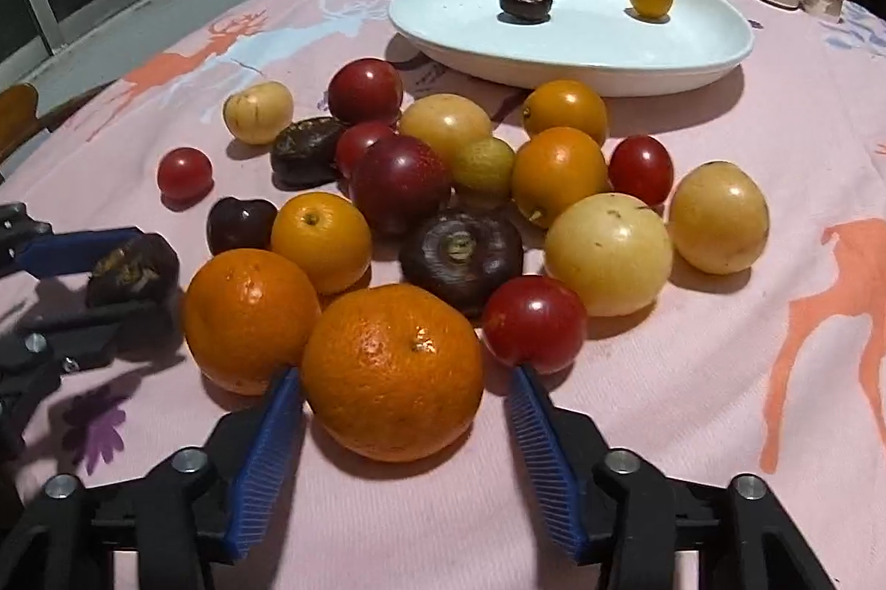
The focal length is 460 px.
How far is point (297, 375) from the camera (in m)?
0.115
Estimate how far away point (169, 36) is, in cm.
116.1
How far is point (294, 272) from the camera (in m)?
0.130
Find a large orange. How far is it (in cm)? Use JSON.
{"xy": [249, 308], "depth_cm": 11.9}
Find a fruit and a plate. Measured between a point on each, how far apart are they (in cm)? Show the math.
Fruit: at (390, 365), depth: about 10.2 cm
Plate: at (594, 41), depth: about 27.1 cm
Gap in the image plane: about 21.4 cm
Depth gap = 27.1 - 10.2 = 16.9 cm
Distance = sqrt(gap in the image plane^2 + depth gap^2) = sqrt(21.4^2 + 16.9^2) = 27.3 cm
